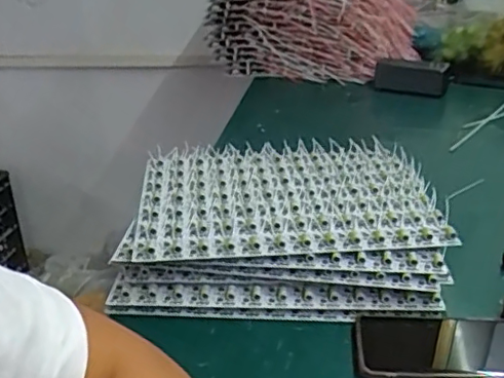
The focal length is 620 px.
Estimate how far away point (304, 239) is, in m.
0.623
